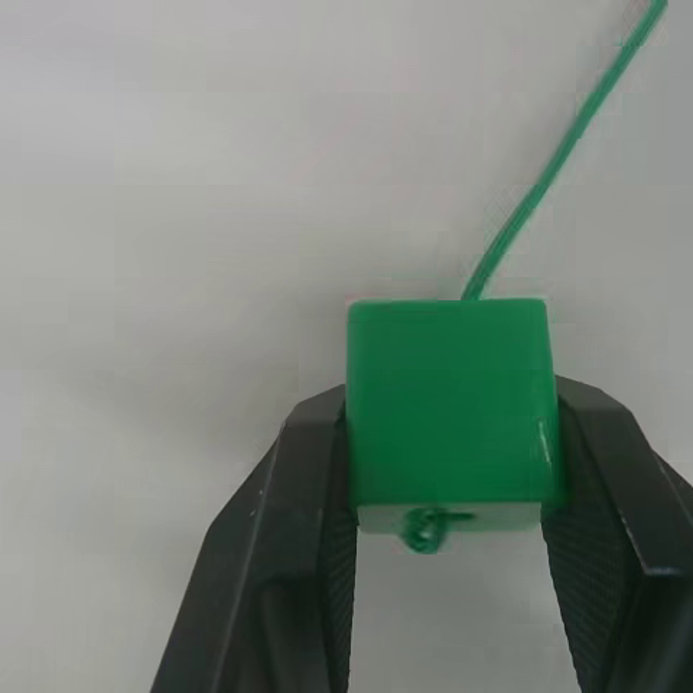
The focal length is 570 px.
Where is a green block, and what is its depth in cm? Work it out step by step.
Location: (451, 378)
Edges: (347, 418), (556, 412)
Span in the image = √((556 - 347)² + (418 - 412)²) = 209 px
True span ≈ 2.8 cm
Distance = focal length × true span / span in the image = 570 × 2.8 / 209 = 7.6 cm
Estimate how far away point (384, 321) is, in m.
0.081
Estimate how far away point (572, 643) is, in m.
0.072
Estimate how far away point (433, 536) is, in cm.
8.4
